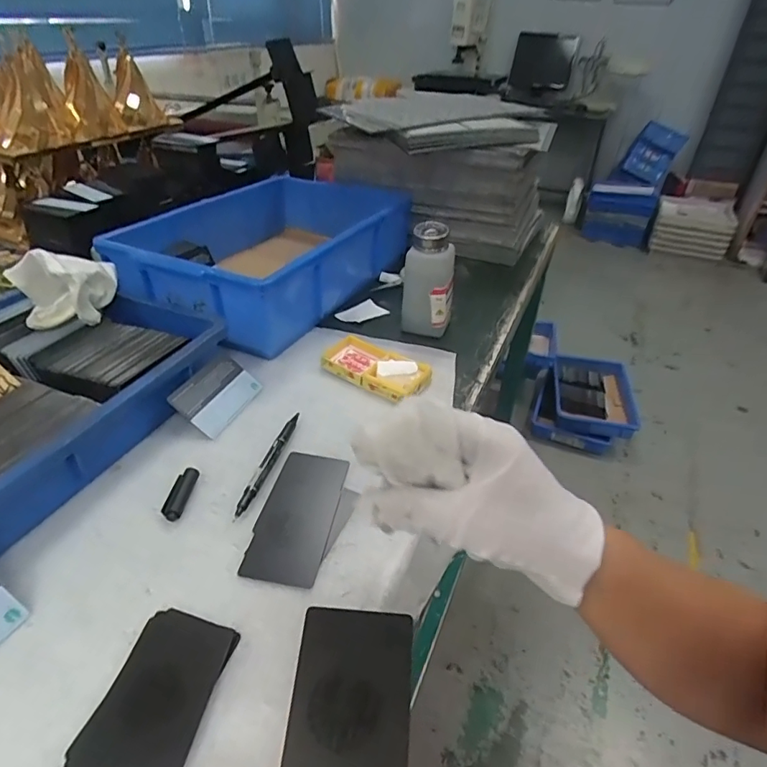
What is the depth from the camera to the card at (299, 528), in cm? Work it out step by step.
Edges: (321, 456), (275, 583)
True size across the line of sight ~ 10.5 cm
Size in the image = sqrt((321 - 275)**2 + (583 - 456)**2) = 135 px
Focal length ~ 500 px
Depth = focal length * true size / size in the image = 500 * 10.5 / 135 = 38.9 cm
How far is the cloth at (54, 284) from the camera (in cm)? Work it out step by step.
Edges: (4, 275), (116, 275)
True size across the line of sight ~ 11.0 cm
Size in the image = 116 - 4 = 112 px
Depth = focal length * true size / size in the image = 500 * 11.0 / 112 = 49.1 cm
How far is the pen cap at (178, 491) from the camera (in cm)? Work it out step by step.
Edges: (191, 467), (167, 520)
True size across the line of sight ~ 4.6 cm
Size in the image = sqrt((191 - 167)**2 + (520 - 467)**2) = 58 px
Depth = focal length * true size / size in the image = 500 * 4.6 / 58 = 39.7 cm
